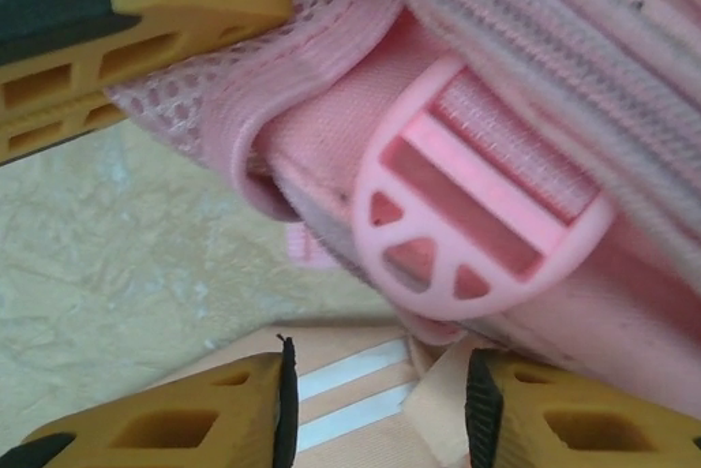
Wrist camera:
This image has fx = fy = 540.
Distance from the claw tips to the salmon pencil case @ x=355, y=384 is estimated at 9.9 cm.
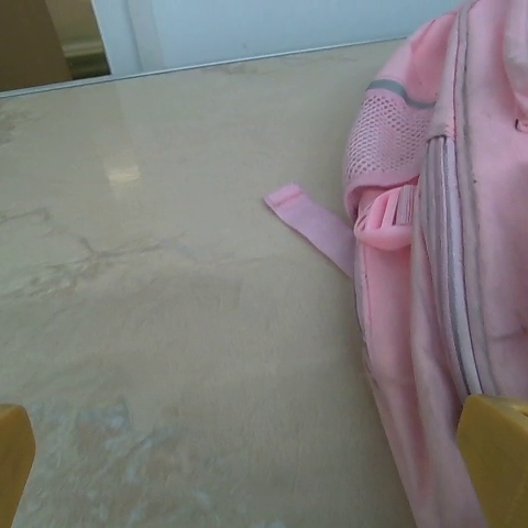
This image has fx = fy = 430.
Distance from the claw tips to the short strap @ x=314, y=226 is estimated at 17.3 cm.
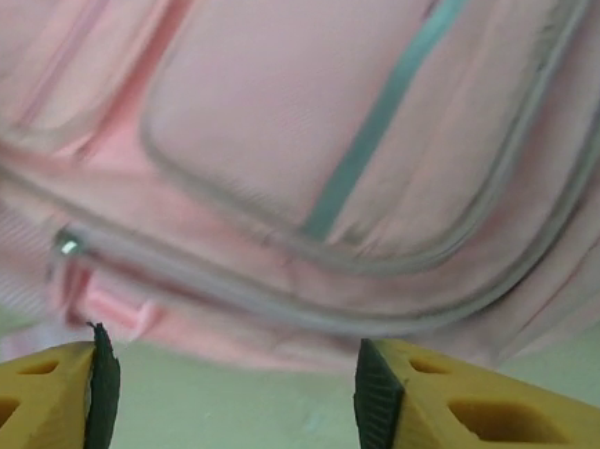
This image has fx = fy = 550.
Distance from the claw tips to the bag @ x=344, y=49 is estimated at 15.7 cm.
